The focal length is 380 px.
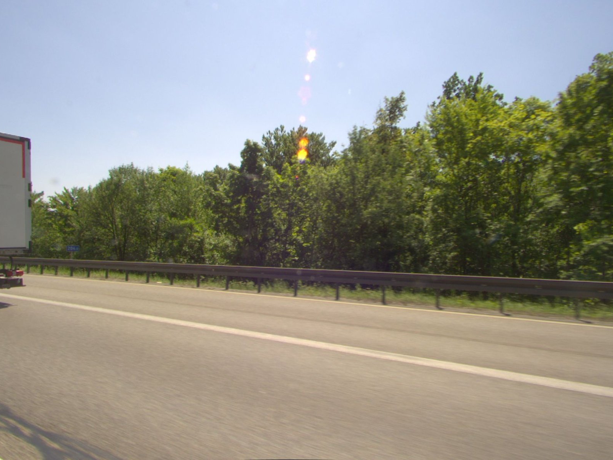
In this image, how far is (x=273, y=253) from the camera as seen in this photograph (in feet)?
86.6

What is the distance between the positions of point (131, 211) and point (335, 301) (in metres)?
16.6

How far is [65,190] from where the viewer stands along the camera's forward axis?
33.4m

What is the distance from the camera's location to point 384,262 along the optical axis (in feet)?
62.9

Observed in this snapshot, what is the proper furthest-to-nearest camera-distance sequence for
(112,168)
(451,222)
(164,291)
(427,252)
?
(112,168) > (427,252) > (451,222) > (164,291)

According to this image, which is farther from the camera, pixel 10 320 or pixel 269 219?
pixel 269 219

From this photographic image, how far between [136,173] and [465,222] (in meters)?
20.2

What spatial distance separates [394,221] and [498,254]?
7101mm

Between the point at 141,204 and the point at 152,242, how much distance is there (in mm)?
4201

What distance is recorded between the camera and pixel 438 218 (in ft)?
54.7

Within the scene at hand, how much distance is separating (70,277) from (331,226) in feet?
40.6

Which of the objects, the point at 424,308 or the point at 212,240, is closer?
the point at 424,308

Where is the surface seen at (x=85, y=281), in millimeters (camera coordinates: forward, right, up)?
(13959, -8487, -1911)

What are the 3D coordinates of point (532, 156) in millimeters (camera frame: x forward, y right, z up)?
(18450, 10662, 3347)

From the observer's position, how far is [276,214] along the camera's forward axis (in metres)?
22.3

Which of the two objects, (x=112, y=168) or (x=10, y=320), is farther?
(x=112, y=168)

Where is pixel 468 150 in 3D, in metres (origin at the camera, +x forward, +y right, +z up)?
(18.07, 7.54, 3.55)

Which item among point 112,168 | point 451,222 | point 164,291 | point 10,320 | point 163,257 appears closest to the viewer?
point 10,320

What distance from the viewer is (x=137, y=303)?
9.05 m

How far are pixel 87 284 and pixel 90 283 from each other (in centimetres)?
10

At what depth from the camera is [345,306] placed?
889 centimetres

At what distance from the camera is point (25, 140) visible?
851 cm

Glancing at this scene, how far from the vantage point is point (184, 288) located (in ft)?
39.2
